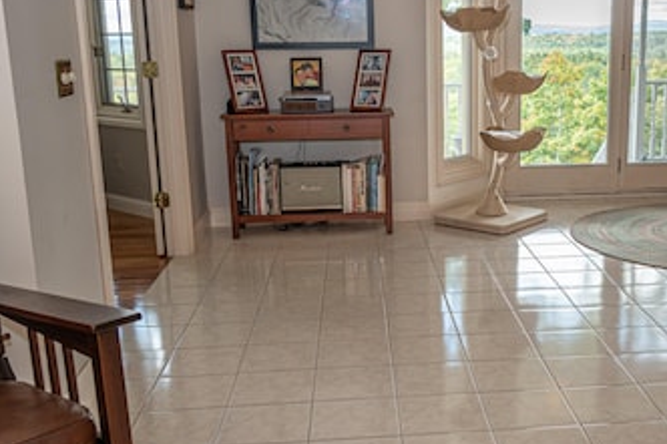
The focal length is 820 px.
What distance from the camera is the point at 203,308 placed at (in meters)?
3.86

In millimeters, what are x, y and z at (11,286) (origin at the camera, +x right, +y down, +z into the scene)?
(-861, 174, 2352)

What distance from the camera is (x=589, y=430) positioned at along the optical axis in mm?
2473

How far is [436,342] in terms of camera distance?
3274 millimetres

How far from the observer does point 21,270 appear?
8.29 ft

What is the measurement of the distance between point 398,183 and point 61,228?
2.91 m

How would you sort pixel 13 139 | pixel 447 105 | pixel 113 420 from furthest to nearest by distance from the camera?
pixel 447 105
pixel 13 139
pixel 113 420

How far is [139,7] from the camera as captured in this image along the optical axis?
178 inches

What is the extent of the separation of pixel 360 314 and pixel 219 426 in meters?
1.11

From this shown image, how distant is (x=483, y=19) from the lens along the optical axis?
195 inches

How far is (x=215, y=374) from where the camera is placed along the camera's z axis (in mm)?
3104

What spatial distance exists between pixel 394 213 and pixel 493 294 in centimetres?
169

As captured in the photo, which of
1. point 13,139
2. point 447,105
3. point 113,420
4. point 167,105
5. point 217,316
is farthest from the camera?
point 447,105

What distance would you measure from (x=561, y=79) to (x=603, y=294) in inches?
96.1

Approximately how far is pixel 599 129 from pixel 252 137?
2567 mm

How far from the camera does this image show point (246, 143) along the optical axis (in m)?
5.37

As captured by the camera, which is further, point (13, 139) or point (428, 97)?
point (428, 97)

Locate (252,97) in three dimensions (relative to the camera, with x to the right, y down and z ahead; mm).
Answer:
(-484, -762, 5115)

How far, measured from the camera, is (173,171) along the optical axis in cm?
472

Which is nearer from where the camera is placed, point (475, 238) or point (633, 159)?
point (475, 238)

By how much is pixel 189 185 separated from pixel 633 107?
3.19 m

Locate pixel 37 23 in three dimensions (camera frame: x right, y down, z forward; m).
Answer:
(-0.89, -0.61, 2.65)

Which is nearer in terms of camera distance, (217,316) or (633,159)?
(217,316)
